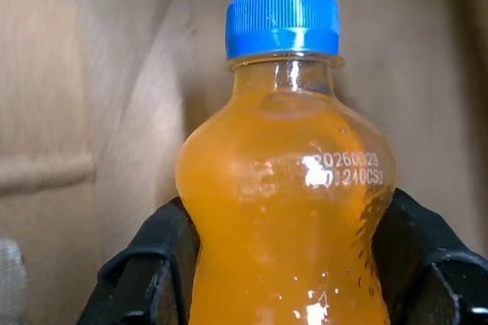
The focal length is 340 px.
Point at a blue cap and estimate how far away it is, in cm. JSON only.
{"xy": [278, 19], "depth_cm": 7.9}
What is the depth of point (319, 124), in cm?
7.7
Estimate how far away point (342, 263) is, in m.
0.081
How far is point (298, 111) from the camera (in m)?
0.079
